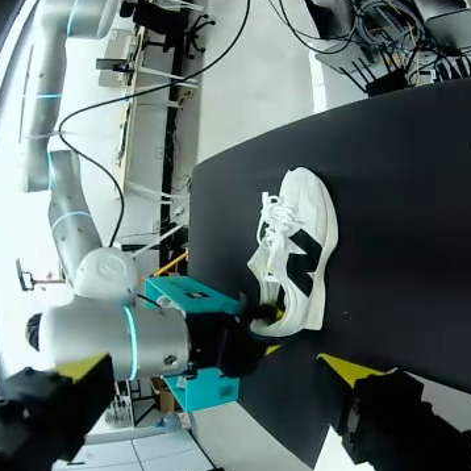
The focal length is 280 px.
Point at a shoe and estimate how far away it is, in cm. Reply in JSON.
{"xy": [299, 225], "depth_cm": 42.3}
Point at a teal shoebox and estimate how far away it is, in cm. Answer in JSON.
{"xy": [208, 390], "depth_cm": 65.8}
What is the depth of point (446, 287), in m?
0.252
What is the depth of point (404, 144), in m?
0.291
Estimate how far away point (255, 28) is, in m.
1.703
